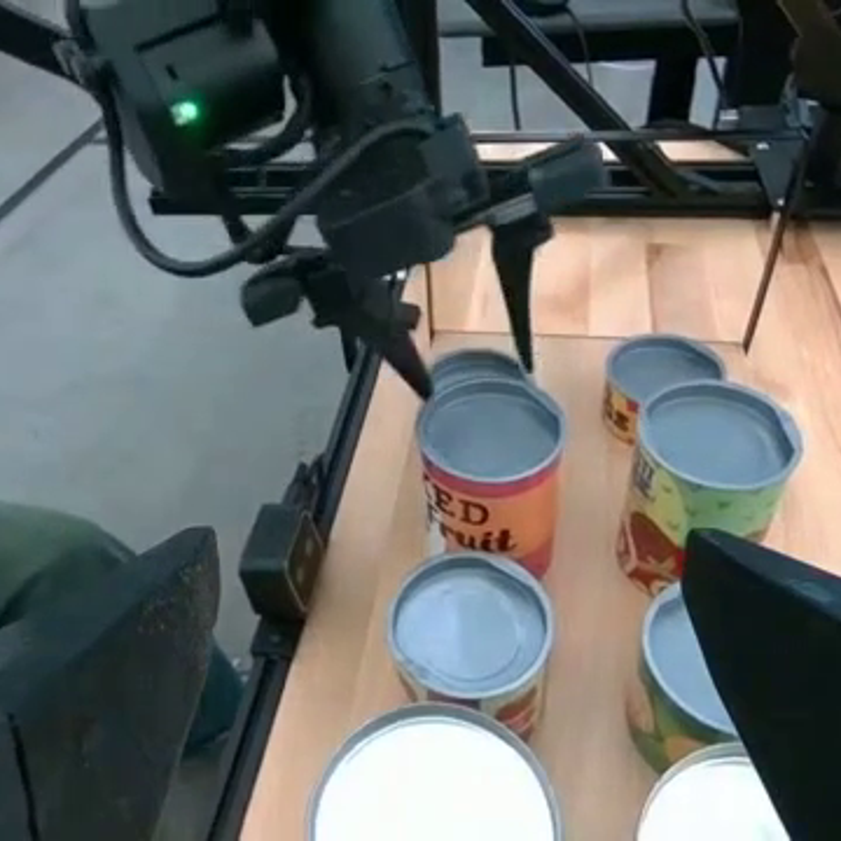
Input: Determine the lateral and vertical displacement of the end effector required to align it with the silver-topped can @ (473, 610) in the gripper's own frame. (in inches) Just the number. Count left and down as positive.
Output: (-0.8, +4.7)
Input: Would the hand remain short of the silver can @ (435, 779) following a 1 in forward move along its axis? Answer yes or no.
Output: yes
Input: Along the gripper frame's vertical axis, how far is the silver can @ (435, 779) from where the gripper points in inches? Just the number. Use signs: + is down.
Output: +4.5
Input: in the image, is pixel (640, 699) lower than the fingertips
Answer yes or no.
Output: yes
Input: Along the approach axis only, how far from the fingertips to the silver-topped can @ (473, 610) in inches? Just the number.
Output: 6.4
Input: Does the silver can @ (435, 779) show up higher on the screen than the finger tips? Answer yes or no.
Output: no
